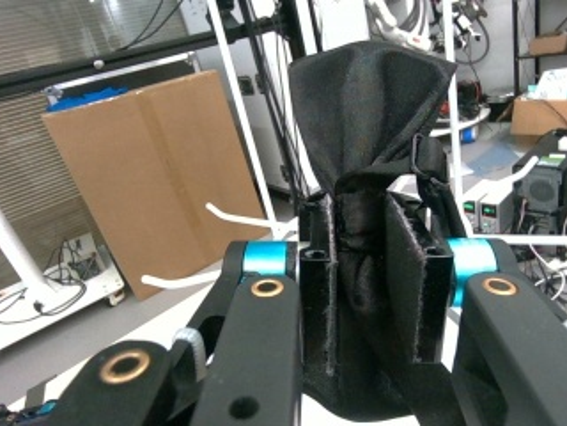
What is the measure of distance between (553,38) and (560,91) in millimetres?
562

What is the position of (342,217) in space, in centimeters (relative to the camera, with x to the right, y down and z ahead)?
(1.8, 0.1, 11.5)

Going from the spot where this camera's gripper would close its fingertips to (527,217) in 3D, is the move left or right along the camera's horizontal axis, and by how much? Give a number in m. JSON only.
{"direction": "right", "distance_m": 0.910}

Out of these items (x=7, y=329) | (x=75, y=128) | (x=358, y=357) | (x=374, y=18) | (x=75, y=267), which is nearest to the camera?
(x=358, y=357)

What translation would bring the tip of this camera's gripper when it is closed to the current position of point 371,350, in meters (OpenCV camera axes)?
(0.005, 0.032, -0.006)

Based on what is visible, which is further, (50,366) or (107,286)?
(107,286)

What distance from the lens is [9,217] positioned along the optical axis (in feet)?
7.301

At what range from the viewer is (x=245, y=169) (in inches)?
84.01

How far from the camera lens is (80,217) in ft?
7.883

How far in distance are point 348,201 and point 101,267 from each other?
7.666 ft

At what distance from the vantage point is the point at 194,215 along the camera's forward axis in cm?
203.7

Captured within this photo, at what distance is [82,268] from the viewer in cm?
219.2

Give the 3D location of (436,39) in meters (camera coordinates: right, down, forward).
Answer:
(1.071, -1.208, 2.590)

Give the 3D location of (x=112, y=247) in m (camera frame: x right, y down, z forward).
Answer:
(-0.796, 0.162, 1.883)

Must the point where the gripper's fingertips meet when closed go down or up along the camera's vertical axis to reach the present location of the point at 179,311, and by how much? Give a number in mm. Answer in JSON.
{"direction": "down", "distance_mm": 137}

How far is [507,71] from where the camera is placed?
2.868 meters

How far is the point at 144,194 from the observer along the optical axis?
1.886m

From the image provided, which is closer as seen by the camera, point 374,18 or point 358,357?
point 358,357

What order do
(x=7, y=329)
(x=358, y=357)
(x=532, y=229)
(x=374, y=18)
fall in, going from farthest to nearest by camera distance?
(x=374, y=18), (x=7, y=329), (x=532, y=229), (x=358, y=357)

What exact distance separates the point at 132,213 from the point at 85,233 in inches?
28.80

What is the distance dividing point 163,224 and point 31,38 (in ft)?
4.278

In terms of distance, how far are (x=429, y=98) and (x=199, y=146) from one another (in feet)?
6.349

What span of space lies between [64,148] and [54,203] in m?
0.795

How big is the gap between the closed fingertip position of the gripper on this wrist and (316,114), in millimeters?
39

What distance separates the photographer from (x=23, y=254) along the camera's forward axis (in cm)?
197.3

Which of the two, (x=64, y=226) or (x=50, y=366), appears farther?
(x=64, y=226)

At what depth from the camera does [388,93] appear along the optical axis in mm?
109
